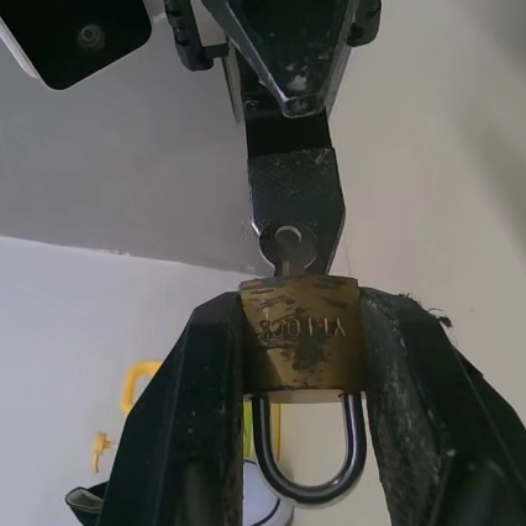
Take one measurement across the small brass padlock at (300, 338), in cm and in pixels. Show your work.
Physical span ≈ 2.1 cm
Endpoints: (247, 340), (362, 336)
Span in pixels = √((362 - 247)² + (340 - 336)²) = 115 px
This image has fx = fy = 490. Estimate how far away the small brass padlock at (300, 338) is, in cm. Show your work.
Distance from the camera = focal length × physical span / span in pixels = 490 × 2.1 / 115 = 8.9 cm
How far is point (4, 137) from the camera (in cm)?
66.8
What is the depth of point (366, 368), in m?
0.089
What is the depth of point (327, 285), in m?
0.095
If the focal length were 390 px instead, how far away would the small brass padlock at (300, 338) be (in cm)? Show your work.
Distance from the camera = focal length × physical span / span in pixels = 390 × 2.1 / 115 = 7.1 cm
